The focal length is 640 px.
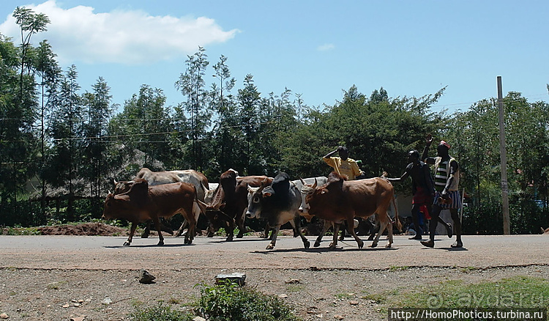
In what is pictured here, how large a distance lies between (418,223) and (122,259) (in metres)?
7.27

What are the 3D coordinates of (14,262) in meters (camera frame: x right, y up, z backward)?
(-4.48, -1.74, -11.09)

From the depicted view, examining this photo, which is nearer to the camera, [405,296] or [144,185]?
[405,296]

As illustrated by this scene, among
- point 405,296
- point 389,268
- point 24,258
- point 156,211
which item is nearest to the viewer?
point 405,296

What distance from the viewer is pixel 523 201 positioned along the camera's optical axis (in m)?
31.5

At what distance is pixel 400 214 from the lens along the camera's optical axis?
1505 inches

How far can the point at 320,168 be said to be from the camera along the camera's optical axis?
1227 inches

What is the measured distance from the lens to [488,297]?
7762 mm

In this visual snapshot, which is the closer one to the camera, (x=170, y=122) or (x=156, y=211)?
(x=156, y=211)

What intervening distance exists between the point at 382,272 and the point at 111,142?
28.9m

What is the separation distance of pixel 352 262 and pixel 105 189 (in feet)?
91.3

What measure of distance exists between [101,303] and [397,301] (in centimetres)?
377

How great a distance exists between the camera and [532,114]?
106 feet

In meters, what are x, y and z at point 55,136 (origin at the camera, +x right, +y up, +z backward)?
(-11.85, 1.29, -34.94)

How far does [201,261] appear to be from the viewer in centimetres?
1053

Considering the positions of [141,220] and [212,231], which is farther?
[212,231]

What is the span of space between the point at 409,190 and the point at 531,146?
637 centimetres

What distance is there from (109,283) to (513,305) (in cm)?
537

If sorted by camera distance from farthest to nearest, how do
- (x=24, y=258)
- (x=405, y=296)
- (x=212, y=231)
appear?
(x=212, y=231) > (x=24, y=258) > (x=405, y=296)

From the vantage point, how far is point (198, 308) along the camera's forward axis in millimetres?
7914

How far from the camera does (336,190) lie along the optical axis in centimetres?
1305

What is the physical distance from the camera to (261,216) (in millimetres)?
13352

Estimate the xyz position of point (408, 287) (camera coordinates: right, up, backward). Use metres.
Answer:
(1.79, -1.69, -8.57)
